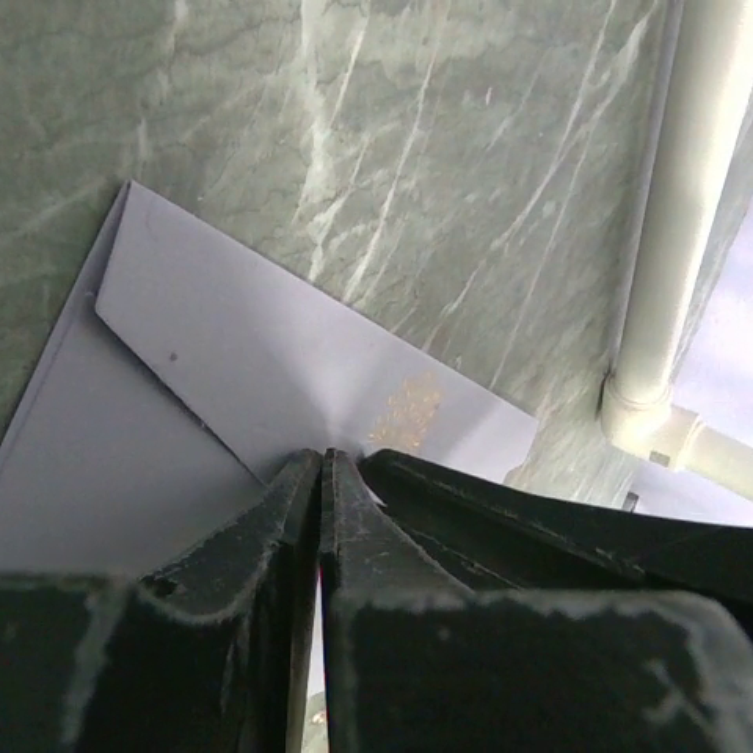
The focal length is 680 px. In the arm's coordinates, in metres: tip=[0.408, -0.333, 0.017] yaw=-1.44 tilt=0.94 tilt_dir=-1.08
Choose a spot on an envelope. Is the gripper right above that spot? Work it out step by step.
Envelope: at (212, 369)
Where the gripper would land: (303, 451)
Offset right in the picture ≈ -0.024 m
Offset up in the picture ≈ 0.034 m
Picture right, in the arm's axes = (cos(yaw), sin(yaw)) = (cos(-1.44), sin(-1.44)) = (0.130, -0.991)
Picture up, in the arm's axes = (-sin(yaw), cos(yaw)) = (0.991, 0.130)
Move = offset right × picture right + offset up × picture up = -0.024 × (0.130, -0.991) + 0.034 × (0.991, 0.130) = (0.031, 0.028) m
Target = tip + move = (0.408, -0.333) + (0.031, 0.028) = (0.439, -0.305) m
Length of the move = √(0.031² + 0.028²) = 0.042 m
Lined up (within 0.02 m)? 0.042 ≥ 0.02, so no
